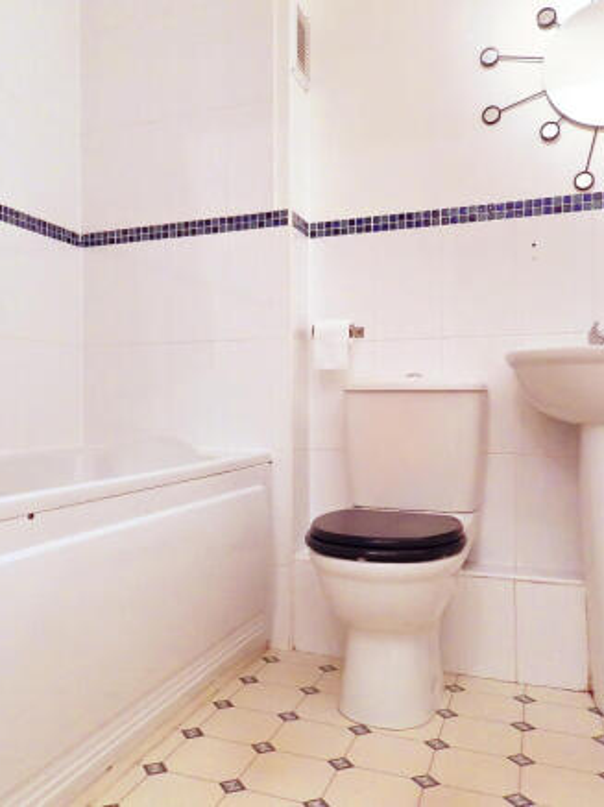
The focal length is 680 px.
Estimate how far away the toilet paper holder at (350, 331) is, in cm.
212.7
